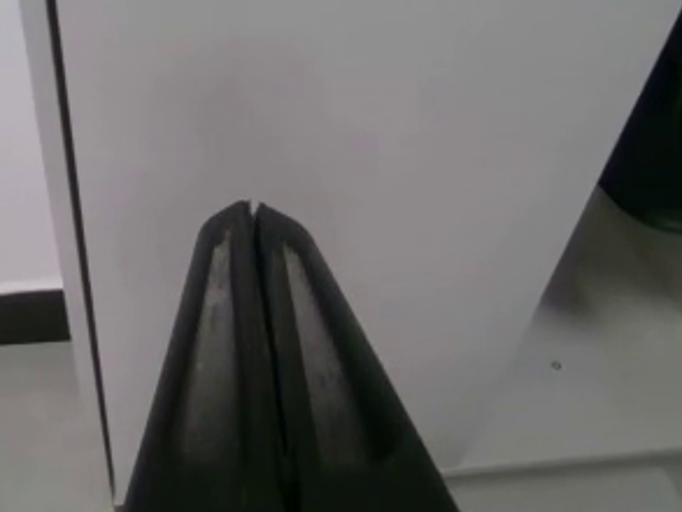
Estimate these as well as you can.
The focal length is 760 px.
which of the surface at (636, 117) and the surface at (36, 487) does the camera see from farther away The surface at (36, 487) is further.
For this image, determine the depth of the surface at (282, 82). The surface at (282, 82) sits about 10 inches away.
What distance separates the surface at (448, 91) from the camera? Roughly 11 inches.
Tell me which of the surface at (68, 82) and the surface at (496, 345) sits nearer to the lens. The surface at (68, 82) sits closer.
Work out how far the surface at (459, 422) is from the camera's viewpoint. That's 17 inches.
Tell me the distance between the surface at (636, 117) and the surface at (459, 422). Looks like 7 inches.
